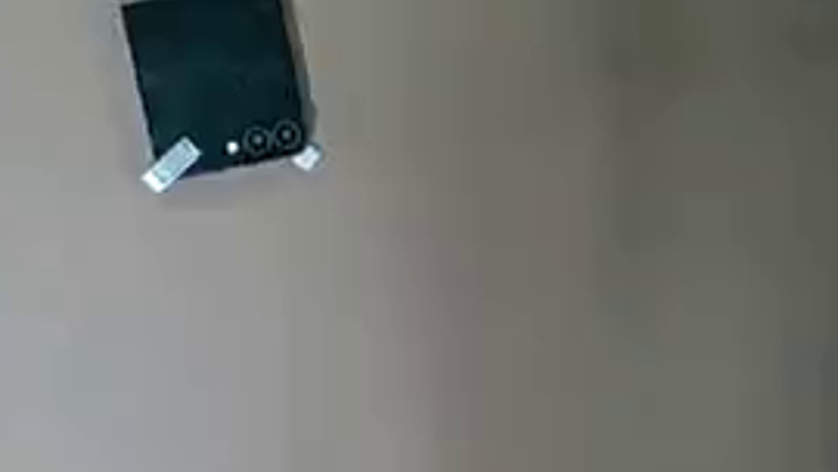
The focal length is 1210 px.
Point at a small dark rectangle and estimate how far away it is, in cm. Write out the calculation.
Position in the image: (218, 63)
Opposite edges: (141, 86), (300, 56)
Span in pixels = sqrt((300 - 141)^2 + (86 - 56)^2) = 162 px
Real span: about 7.2 cm
Depth = focal length * real span / span in pixels = 1210 * 7.2 / 162 = 53.8 cm
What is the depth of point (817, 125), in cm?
54.9
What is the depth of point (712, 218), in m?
0.56
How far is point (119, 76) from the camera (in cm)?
54.7
